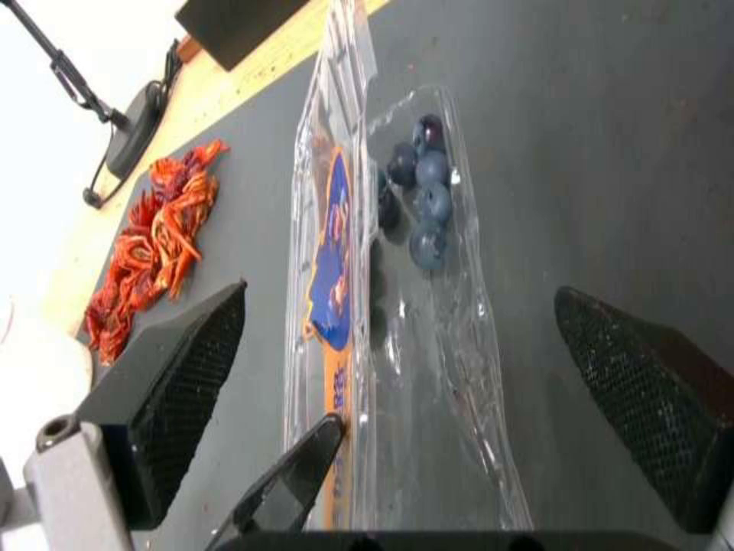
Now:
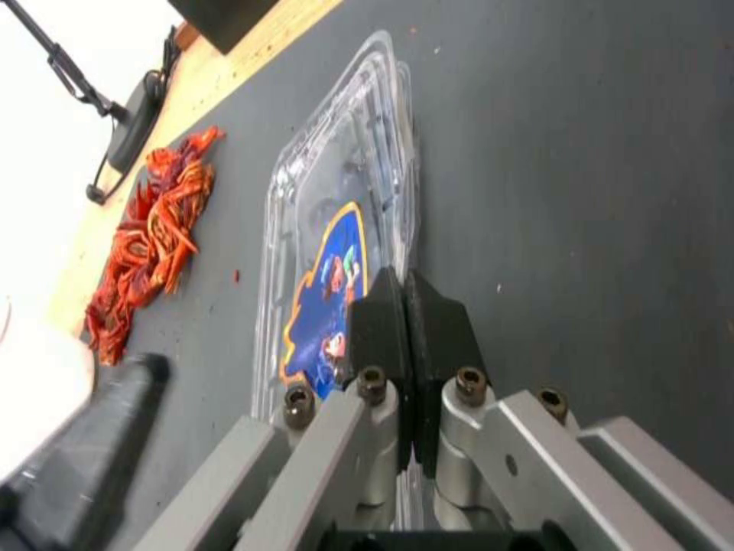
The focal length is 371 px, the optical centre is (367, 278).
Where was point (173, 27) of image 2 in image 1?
[176, 40]
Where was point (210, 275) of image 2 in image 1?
[213, 281]
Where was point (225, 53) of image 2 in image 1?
[228, 69]
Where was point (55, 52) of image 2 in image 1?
[58, 58]
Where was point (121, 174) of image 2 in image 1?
[120, 180]
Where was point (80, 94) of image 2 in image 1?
[82, 100]
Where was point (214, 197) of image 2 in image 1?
[217, 207]
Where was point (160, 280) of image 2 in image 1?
[164, 284]
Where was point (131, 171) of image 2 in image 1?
[130, 177]
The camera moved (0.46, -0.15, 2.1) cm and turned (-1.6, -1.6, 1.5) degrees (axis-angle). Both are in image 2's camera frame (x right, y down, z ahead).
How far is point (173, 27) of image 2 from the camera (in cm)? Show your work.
Same point in image 1: (176, 40)
Lens distortion: small, but non-square pixels can throw off triangulation
Depth: about 63.3 cm
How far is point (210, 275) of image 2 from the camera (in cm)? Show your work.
Same point in image 1: (213, 281)
Lens distortion: small
With the camera's turn undone = (213, 281) rotated by (1.6, 1.6, -1.5) degrees = (225, 275)
Shift in x = 225 - 210 = 15 px
Pixels from centre = 225 - 367 = -142 px
Depth = (focal length * move right - pixels from centre * move ahead) / shift = (371 * 0.46 - (-142) * 2.1) / 15 = (170.66 - (-298.2)) / 15 = 468.86 / 15 = 31.3 cm
